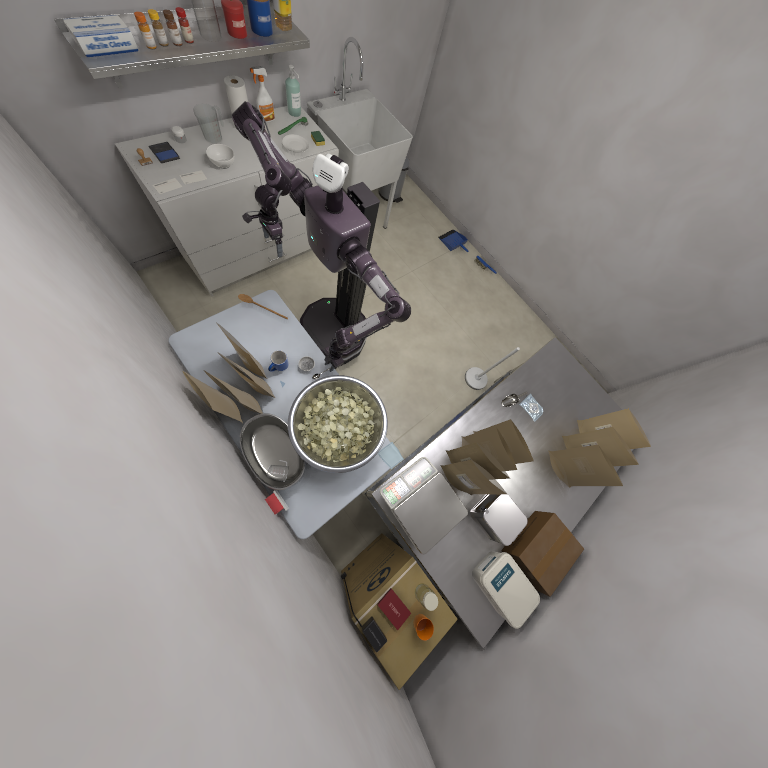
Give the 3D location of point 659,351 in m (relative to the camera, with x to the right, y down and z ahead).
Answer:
(2.235, -0.264, 2.348)

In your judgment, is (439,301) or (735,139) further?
(439,301)

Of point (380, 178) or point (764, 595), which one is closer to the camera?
point (764, 595)

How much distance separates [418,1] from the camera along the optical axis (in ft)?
6.72

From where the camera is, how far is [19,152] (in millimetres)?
1191

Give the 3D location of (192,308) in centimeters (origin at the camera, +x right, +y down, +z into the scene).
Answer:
(-152.9, -60.3, 231.0)

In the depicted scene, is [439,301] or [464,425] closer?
[464,425]

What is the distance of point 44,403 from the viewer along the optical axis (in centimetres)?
37.9

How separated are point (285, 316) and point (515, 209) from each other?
2.34 metres

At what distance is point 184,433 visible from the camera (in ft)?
2.71

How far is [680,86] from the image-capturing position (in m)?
1.59

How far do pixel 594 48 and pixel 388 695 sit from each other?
137.04 inches

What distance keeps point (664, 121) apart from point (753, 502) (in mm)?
2095

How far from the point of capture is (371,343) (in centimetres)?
252.6

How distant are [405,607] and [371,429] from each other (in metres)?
0.79

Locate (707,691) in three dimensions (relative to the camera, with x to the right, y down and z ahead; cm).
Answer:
(82.9, 78.8, 74.2)

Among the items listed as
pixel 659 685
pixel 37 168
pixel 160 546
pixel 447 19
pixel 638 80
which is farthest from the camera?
pixel 447 19

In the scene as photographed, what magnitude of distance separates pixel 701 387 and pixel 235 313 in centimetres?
294.4

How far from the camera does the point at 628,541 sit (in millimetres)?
1276

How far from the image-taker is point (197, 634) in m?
0.36

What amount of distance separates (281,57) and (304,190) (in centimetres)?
131.0

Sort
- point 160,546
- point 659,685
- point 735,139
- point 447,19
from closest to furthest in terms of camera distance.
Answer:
point 160,546, point 659,685, point 735,139, point 447,19

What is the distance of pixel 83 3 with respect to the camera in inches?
49.31
